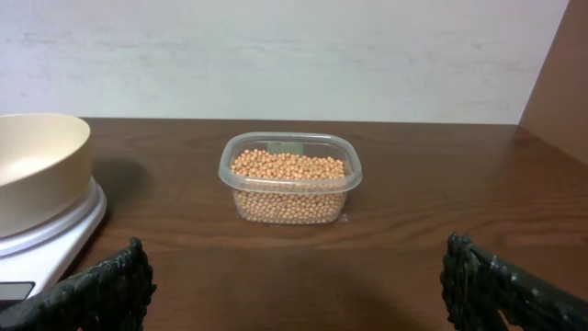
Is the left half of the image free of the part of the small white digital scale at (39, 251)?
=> no
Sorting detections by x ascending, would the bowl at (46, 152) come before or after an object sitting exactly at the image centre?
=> before
